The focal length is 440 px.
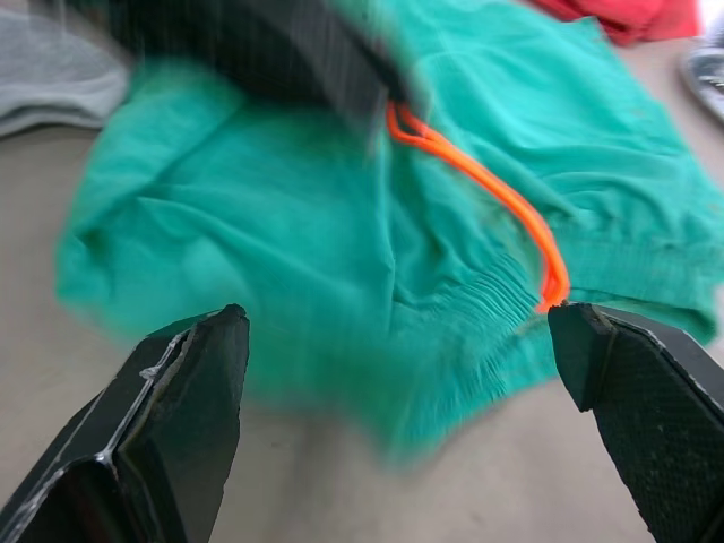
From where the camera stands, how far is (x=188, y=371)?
2.65 inches

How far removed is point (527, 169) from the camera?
238mm

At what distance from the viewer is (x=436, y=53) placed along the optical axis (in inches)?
11.26

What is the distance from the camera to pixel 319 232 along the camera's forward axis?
16.7 cm

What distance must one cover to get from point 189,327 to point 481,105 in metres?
0.238

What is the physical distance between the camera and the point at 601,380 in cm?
8.4

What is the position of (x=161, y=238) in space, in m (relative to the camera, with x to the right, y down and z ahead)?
(-0.072, -0.011, 0.158)

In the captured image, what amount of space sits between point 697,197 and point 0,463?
1.109 ft

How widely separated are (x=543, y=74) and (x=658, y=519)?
31.9 centimetres

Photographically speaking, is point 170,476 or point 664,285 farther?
point 664,285

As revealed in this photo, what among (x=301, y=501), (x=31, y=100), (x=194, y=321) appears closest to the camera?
(x=194, y=321)

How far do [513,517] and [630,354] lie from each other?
0.298ft

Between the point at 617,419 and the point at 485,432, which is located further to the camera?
the point at 485,432

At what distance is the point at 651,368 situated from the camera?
69mm

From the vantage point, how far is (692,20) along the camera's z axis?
0.443 m

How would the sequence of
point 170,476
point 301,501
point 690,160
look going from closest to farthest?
point 170,476 → point 301,501 → point 690,160

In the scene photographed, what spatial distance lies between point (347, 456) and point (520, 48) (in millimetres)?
326

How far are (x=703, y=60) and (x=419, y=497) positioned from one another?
48.8 cm

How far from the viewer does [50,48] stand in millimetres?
210

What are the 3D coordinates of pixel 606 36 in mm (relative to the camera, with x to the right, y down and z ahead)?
(230, -218, 410)

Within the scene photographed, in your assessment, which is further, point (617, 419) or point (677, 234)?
point (677, 234)

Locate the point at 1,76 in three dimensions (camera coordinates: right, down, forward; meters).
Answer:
(-0.165, -0.088, 0.199)

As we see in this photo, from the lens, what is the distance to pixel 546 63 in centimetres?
33.0
